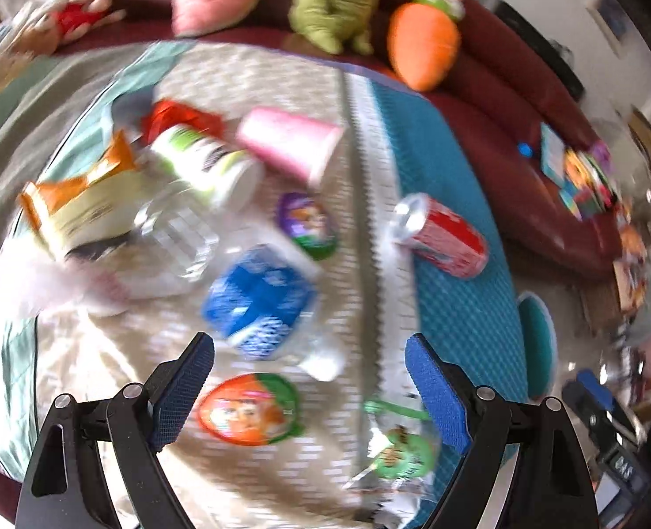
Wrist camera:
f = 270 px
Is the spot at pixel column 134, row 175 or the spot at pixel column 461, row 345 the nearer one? the spot at pixel column 134, row 175
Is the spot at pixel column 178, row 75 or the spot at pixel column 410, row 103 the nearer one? the spot at pixel column 178, row 75
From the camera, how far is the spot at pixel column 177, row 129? 175 millimeters
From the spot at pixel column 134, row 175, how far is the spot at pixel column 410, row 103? 473 millimeters
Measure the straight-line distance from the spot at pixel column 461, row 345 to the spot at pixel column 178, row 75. 484 millimeters
